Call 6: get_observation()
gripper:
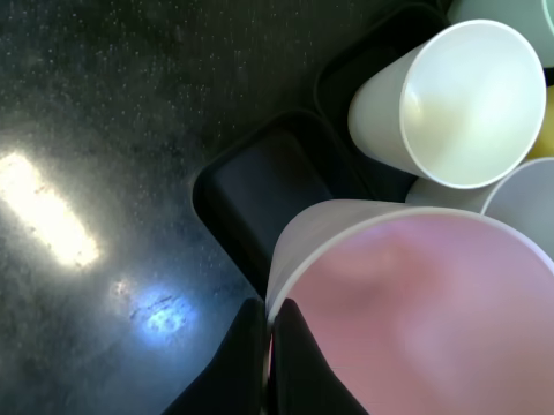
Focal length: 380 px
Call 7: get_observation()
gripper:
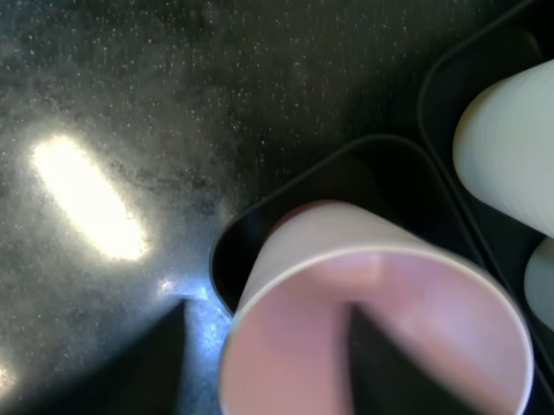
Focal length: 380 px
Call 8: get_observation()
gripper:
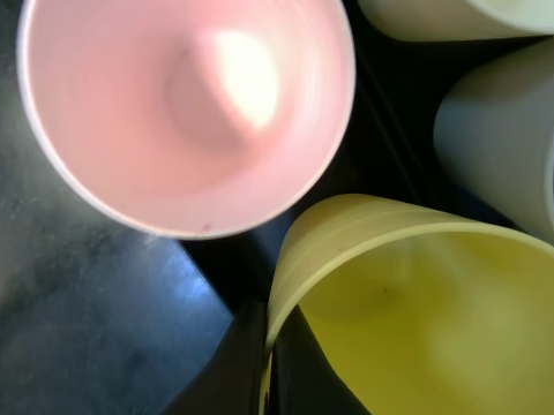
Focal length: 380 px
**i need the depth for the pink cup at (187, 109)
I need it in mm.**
146 mm

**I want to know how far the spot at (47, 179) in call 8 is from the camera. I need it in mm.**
166 mm

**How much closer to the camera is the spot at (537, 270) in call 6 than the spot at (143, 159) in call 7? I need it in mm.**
51 mm

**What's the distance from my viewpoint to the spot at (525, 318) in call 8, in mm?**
101 mm

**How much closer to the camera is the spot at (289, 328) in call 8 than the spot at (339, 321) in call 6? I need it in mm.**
72 mm

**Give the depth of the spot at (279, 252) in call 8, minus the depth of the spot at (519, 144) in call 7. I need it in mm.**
62 mm

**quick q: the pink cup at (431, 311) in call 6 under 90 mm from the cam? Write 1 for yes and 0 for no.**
0

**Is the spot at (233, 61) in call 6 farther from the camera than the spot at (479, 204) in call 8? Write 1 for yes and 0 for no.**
1

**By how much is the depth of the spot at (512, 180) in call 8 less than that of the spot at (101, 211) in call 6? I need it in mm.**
95 mm

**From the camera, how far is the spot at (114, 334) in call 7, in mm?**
169 mm

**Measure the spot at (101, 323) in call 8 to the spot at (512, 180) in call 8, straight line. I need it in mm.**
190 mm

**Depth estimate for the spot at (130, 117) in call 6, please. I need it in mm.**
221 mm

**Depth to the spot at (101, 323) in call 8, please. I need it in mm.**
186 mm

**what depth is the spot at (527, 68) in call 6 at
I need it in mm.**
180 mm

